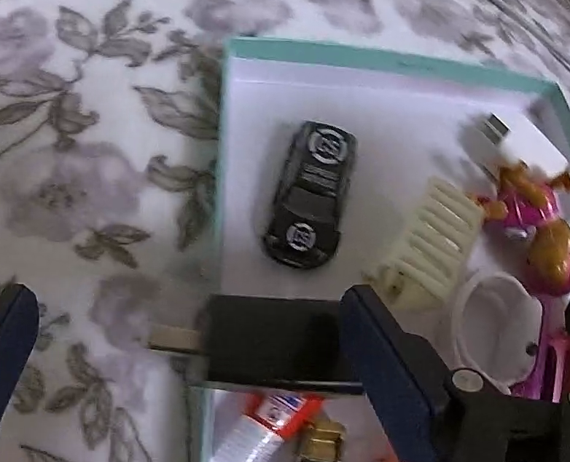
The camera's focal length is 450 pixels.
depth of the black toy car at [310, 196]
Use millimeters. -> Estimated at 195 mm.
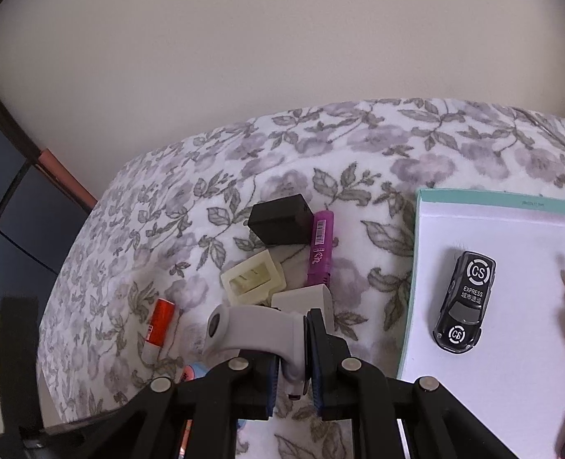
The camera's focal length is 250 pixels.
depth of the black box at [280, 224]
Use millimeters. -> Estimated at 222 mm.
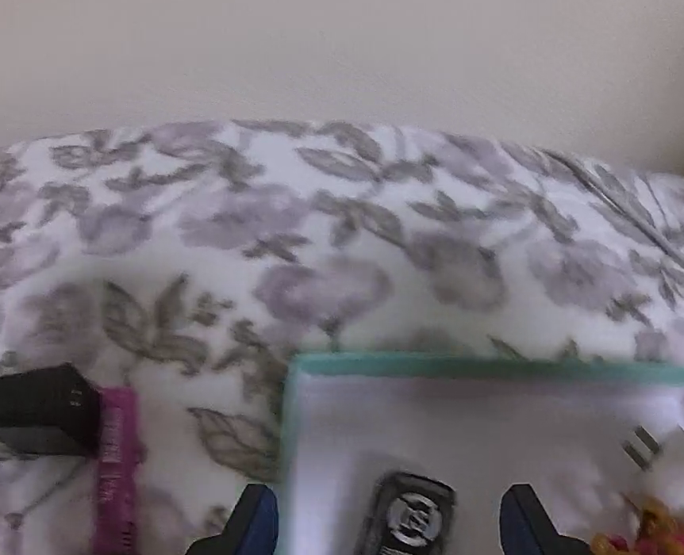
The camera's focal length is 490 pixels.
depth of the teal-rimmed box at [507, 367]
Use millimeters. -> Estimated at 207 mm.
